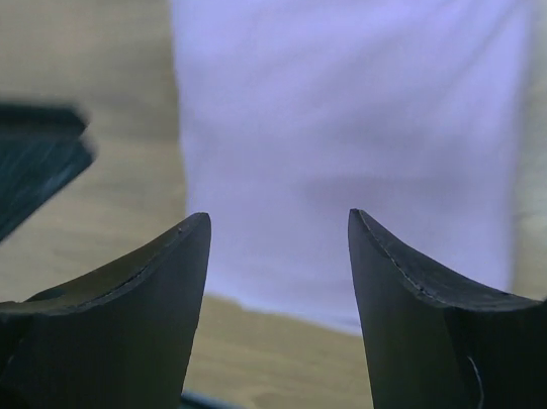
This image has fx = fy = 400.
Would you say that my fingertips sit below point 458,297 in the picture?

No.

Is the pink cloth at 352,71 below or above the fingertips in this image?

Above.

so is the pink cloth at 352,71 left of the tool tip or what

No.

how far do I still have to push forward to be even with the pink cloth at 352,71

About 9.4 cm.

